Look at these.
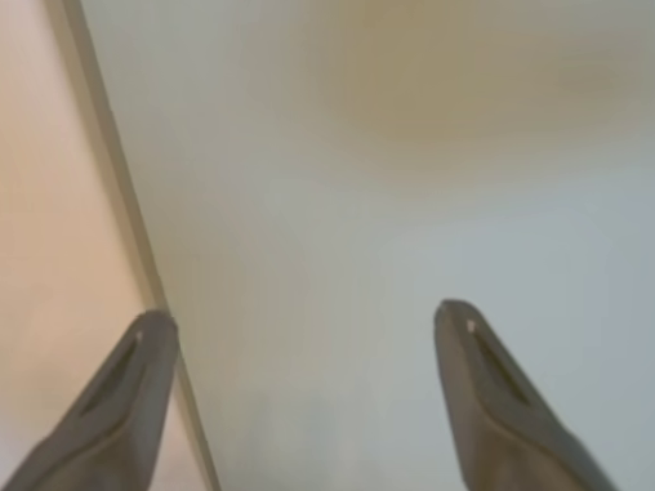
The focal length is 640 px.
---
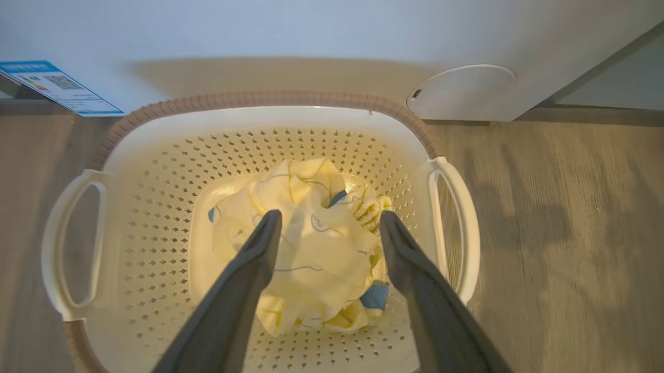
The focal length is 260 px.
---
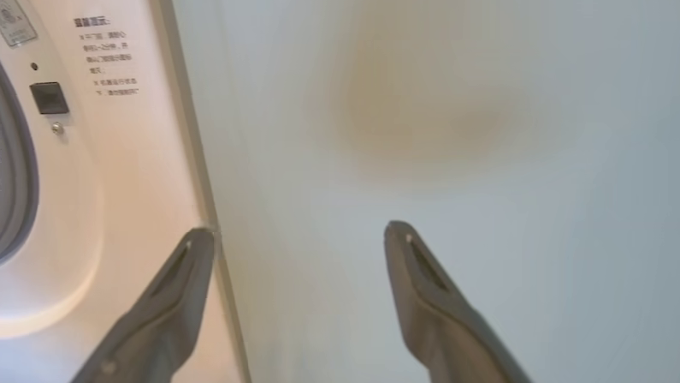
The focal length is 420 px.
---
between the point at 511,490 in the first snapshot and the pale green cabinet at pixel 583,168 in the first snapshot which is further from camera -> The pale green cabinet at pixel 583,168 in the first snapshot
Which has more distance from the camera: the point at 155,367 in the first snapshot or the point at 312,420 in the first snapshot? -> The point at 312,420 in the first snapshot
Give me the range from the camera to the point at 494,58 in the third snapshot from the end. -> Approx. 0.206 m
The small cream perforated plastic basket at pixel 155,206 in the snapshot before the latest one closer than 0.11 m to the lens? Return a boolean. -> False
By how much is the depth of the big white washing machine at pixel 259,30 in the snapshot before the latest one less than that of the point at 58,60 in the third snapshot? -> 0.050 m
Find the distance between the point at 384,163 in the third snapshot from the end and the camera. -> Approx. 0.234 m
